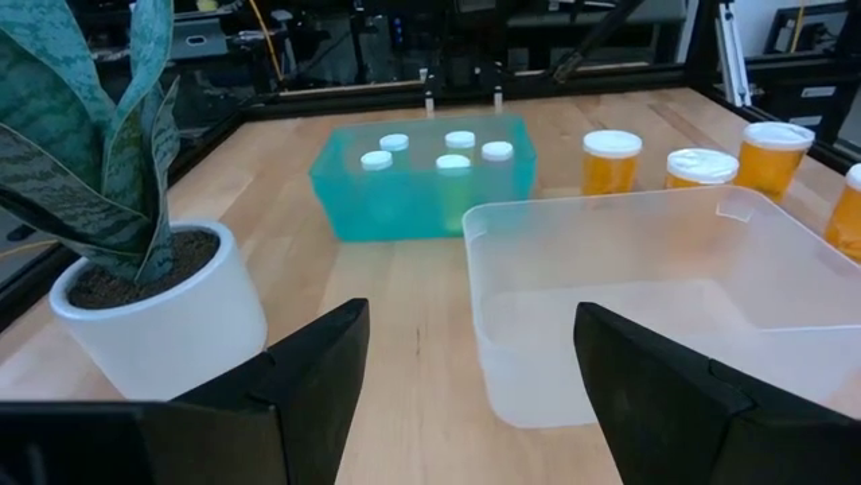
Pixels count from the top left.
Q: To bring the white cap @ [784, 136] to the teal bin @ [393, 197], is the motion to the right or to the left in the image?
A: Left
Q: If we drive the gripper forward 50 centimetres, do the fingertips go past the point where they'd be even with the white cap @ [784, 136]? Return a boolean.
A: True
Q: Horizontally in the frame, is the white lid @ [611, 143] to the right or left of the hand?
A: Right
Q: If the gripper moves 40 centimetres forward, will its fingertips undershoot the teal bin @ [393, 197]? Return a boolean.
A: False
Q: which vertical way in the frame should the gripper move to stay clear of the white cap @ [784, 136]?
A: Down
